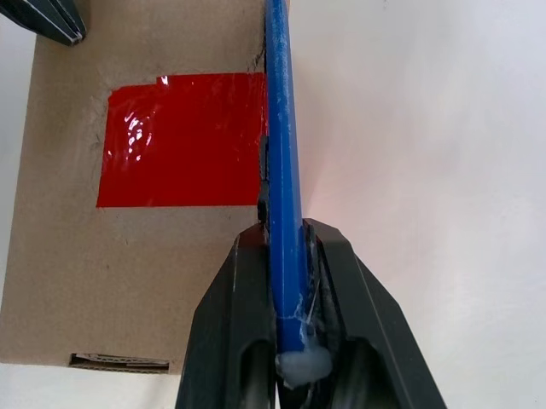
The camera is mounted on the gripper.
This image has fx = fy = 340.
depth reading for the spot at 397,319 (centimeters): 6.3
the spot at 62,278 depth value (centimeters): 10.8
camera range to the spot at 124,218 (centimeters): 10.9
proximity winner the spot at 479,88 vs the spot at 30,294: spot at 30,294
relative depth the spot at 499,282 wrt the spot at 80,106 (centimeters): 4.4
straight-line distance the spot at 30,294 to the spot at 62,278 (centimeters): 1.3
